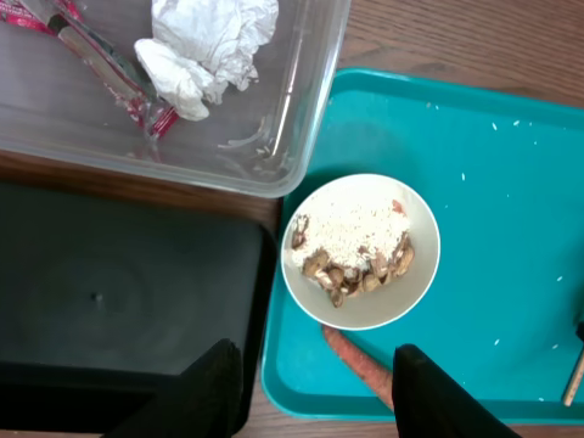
Can you tell how far the red wrapper near x=112, y=61 is from the camera?
a. 23.5 centimetres
b. 12.6 centimetres
c. 6.8 centimetres
d. 43.8 centimetres
Answer:
a
the crumpled tissue near x=202, y=50 further than 60 centimetres from cam
a. No
b. Yes
Answer:
a
Tell me how far into the scene point x=348, y=205 sits, measured from the camera.
a. 66.1 centimetres
b. 31.0 centimetres
Answer:
b
From the camera's viewpoint, is point x=359, y=394 closer in than point x=320, y=318?
a. Yes
b. No
Answer:
b
